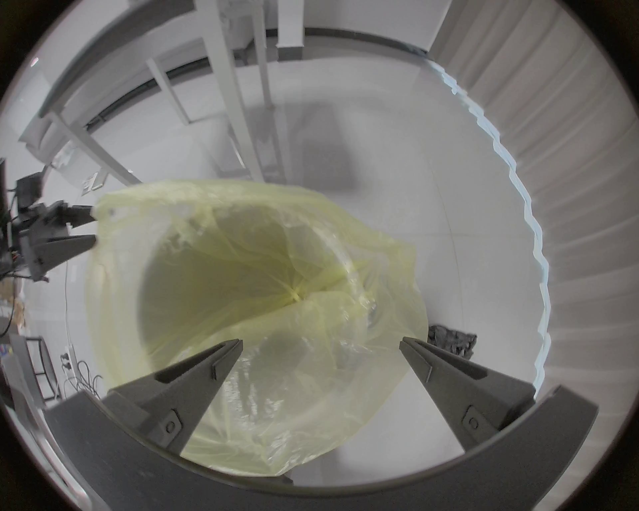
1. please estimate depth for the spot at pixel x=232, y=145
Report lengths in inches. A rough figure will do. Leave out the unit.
18
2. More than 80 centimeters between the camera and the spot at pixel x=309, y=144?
Nope
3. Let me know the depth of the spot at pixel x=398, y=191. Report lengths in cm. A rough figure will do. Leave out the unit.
44
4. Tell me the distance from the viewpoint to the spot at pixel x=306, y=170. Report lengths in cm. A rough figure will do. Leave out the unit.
44
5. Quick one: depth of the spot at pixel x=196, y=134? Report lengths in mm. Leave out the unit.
452
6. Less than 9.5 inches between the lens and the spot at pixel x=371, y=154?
Nope
